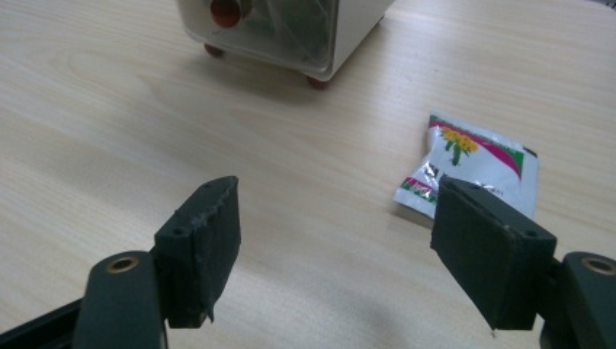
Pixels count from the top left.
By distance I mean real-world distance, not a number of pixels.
What is the distance between the point at column 252, row 311 and the point at column 257, row 234, measured point to point?
Answer:
3.6 cm
Depth estimate for the point at column 80, row 279, please.
Answer:
13.7 cm
How much extra depth does the point at column 257, row 234 have over the point at column 252, row 311?
Answer:
2.3 cm
From this vantage point, how far off is the point at column 61, row 154?
Answer:
18.3 cm
I'd like the distance from the camera to the point at column 89, row 23.
Answer:
28.5 cm
If you measured straight from the point at column 574, row 231 to the point at column 61, row 154 with a ruler, what would you get?
Answer:
28.3 cm
what depth is the point at column 587, row 226 at
Answer:
16.2 cm
I'd like the distance from the camera to the point at column 574, row 231.
Answer:
15.9 cm
